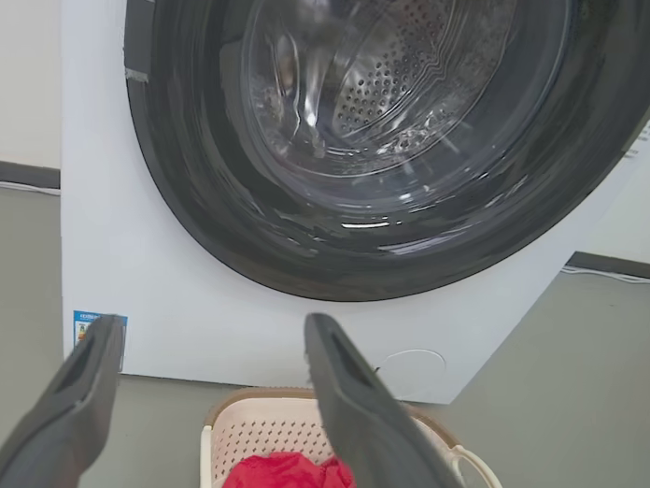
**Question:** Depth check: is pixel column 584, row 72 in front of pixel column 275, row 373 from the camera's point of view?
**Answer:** Yes

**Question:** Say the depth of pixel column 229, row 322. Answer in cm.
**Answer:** 57.4

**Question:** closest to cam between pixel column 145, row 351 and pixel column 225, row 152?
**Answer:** pixel column 225, row 152

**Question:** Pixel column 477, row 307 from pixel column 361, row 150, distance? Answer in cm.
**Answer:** 27.8

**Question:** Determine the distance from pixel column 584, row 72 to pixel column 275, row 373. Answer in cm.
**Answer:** 48.9

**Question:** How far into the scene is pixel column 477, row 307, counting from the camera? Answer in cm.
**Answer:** 65.0

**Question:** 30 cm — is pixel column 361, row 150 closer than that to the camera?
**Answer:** No

